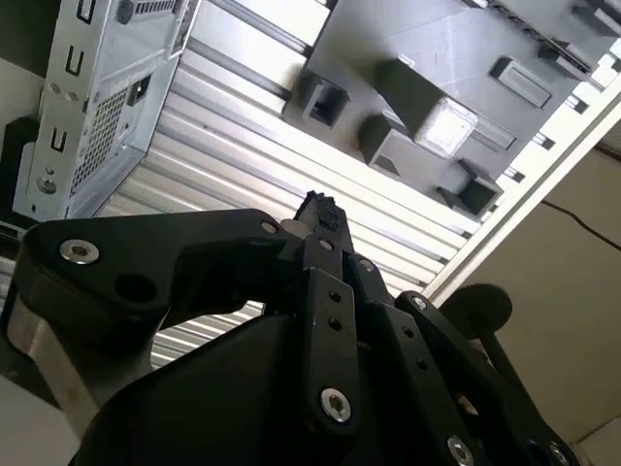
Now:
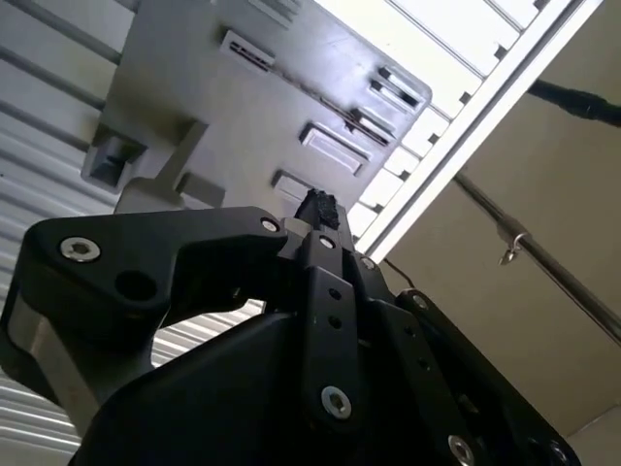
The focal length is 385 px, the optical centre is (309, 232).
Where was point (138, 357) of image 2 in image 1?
on the gripper
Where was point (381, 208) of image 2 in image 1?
[554, 143]
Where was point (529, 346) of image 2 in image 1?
[599, 310]
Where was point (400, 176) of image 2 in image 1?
[578, 109]
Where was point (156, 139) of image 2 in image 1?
[356, 82]
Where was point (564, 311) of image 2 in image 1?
out of view
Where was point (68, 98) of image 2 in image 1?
[278, 46]
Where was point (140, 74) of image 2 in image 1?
[351, 16]
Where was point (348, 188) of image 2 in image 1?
[530, 123]
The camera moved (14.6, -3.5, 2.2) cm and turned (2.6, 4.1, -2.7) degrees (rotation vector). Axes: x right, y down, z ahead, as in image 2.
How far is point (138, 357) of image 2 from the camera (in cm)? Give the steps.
In image 1: it moves with the camera, so can't triangulate
Depth ≈ 7.0 cm
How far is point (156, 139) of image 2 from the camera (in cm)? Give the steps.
In image 1: (356, 82)
Lens distortion: small
Without the rotation = (356, 82) rotated by (-2.6, -4.1, 2.7) degrees = (334, 104)
Disparity in x = 334 - 156 = 178 px
Pixels from centre = 334 - 309 = 25 px
Depth = (focal length * move right - pixels from centre * move ahead) / disparity = (385 * 14.6 - 25 * 2.2) / 178 = (5621 - 55) / 178 = 5566 / 178 = 31.3 cm
